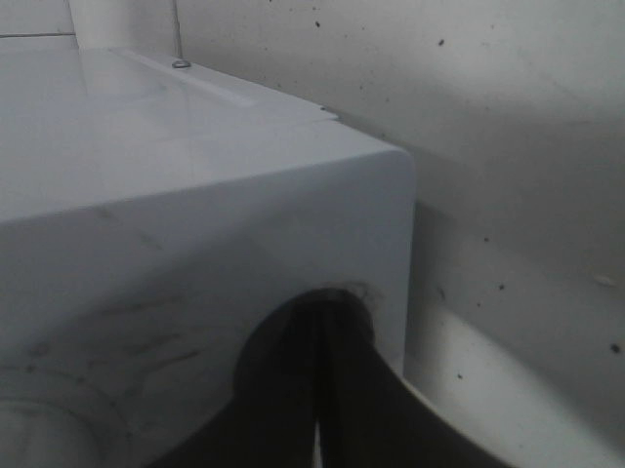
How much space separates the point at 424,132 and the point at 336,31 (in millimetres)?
50

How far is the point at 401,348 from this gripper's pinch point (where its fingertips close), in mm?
23

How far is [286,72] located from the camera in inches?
7.45

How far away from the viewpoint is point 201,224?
8.6cm

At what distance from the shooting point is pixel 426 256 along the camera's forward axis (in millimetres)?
136

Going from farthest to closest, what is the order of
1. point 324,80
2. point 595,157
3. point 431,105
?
point 324,80
point 431,105
point 595,157

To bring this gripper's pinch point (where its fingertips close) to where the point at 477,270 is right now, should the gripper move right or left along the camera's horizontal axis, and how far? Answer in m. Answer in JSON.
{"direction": "right", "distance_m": 0.040}

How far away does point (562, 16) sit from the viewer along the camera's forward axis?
88 mm

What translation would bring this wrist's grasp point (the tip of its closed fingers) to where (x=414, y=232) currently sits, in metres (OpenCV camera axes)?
(0.029, -0.027, 0.018)

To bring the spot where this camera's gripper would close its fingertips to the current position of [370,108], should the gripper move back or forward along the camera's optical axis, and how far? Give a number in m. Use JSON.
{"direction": "forward", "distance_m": 0.025}

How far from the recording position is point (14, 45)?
738 millimetres

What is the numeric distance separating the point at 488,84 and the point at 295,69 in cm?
9.2

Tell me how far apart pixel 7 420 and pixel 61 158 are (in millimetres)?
48

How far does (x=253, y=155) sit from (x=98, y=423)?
0.186 ft

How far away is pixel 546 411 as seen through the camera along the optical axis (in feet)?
0.36

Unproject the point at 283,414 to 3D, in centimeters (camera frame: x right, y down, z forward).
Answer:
(-0.4, 2.9, 7.2)

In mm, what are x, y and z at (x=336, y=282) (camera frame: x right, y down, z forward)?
(5, 14, 105)

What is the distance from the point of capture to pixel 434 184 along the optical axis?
0.13 m

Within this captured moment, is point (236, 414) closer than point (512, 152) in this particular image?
Yes

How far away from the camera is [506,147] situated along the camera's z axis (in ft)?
0.34

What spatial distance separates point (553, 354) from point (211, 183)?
8.0cm

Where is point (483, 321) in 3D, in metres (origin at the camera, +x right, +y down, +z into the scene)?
(0.042, 0.026, 0.121)

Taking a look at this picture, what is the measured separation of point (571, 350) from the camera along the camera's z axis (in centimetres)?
10.0

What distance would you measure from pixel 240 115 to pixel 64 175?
5.6 cm

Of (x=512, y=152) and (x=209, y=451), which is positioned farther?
(x=512, y=152)

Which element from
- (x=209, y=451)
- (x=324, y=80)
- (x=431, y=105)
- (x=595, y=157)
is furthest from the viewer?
(x=324, y=80)

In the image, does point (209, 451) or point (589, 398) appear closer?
point (209, 451)
